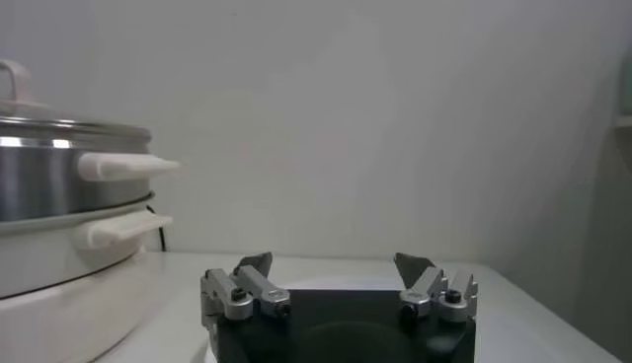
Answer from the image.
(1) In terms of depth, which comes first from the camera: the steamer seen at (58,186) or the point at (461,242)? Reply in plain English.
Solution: It looks like the steamer seen at (58,186) is nearer.
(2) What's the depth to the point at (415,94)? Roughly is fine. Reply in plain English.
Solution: It's about 60 centimetres away.
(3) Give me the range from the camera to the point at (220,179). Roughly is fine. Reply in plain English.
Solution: Maybe 63 centimetres.
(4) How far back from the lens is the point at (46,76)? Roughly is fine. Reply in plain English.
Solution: 64 centimetres from the camera.
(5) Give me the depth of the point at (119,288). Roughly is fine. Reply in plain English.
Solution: It's 32 centimetres away.
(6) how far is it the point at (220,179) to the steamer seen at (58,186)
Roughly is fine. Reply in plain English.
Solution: 37 centimetres or so.
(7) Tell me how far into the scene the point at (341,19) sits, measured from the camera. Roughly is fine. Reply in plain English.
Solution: Roughly 59 centimetres.
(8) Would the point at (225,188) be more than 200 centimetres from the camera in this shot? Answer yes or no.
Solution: No.
